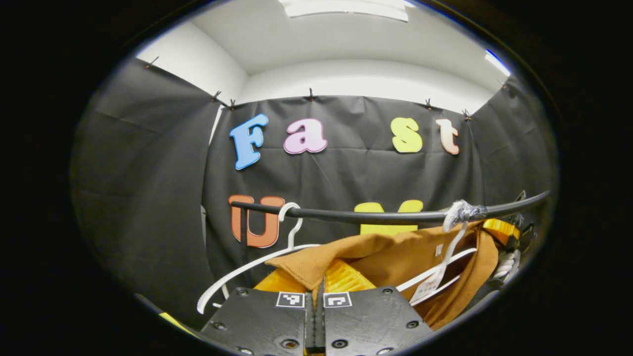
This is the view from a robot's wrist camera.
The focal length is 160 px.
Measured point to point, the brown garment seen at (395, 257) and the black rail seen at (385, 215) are 59 mm apart.
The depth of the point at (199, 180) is 611 mm.
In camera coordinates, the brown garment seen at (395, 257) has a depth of 147 mm.
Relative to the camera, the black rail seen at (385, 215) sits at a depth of 164 mm.
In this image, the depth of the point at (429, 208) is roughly 623 mm.
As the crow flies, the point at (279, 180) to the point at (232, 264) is 572 mm.
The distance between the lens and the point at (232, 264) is 636 mm.
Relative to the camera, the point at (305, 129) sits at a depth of 724 mm.
